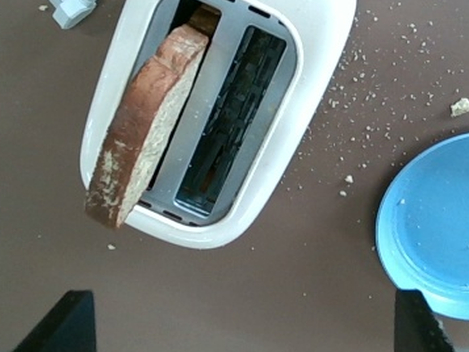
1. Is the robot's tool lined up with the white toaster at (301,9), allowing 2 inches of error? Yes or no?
no
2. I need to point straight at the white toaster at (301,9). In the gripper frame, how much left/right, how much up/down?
right by 0.9 inches, up by 4.2 inches
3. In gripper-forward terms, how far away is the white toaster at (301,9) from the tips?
5.1 inches
